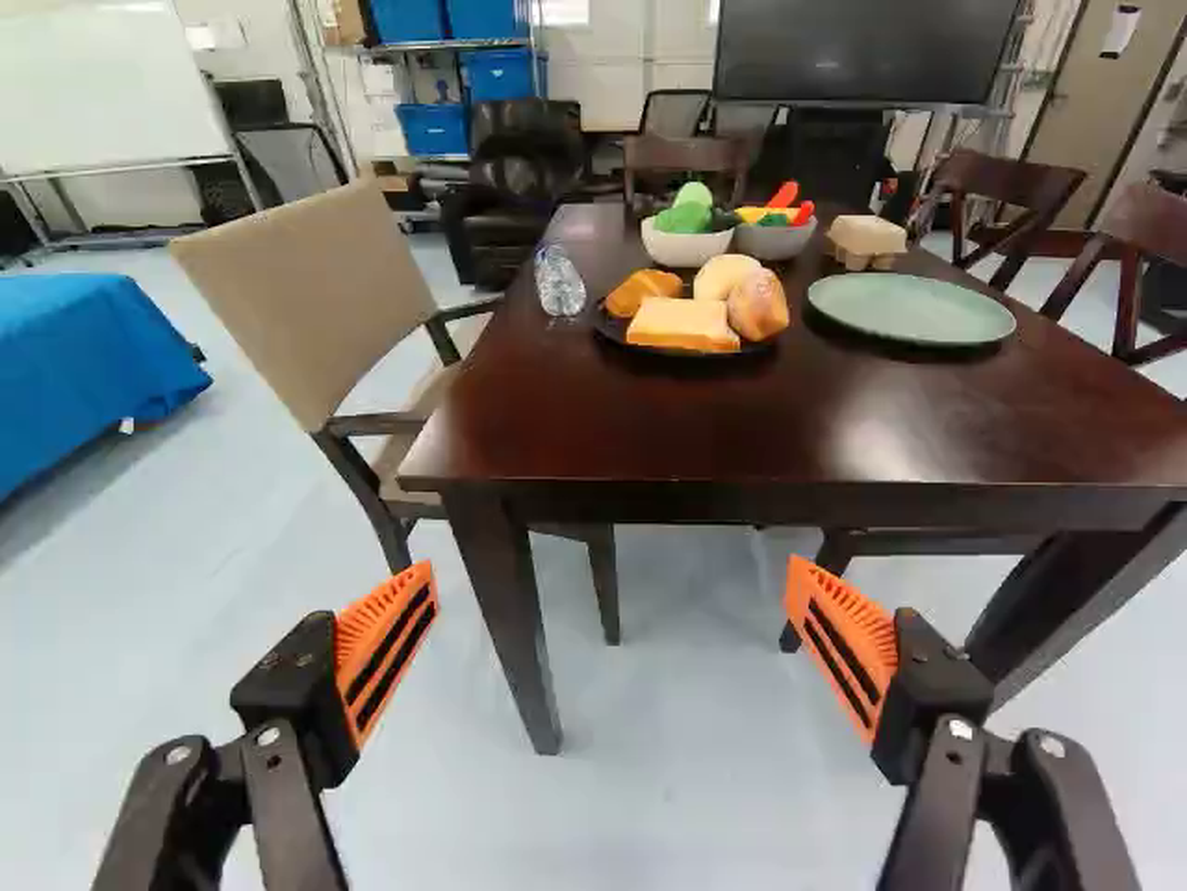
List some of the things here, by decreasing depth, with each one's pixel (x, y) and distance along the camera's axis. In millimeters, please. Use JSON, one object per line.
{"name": "blue storage bin", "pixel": [436, 129], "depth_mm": 3094}
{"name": "blue storage bin", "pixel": [490, 75], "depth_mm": 2807}
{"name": "black television", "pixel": [887, 52], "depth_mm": 2681}
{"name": "gray bowl", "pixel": [765, 244], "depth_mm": 783}
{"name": "white bowl", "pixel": [664, 249], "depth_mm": 756}
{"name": "beige chair", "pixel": [318, 290], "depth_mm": 695}
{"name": "green plate", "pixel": [917, 310], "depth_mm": 619}
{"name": "plastic water bottle", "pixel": [561, 290], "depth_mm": 603}
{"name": "bread roll", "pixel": [624, 301], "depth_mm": 600}
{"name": "bread roll", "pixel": [714, 281], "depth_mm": 596}
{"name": "black plate", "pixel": [611, 327], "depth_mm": 567}
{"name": "bread slice", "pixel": [659, 322], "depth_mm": 510}
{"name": "bread roll", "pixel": [757, 307], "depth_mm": 510}

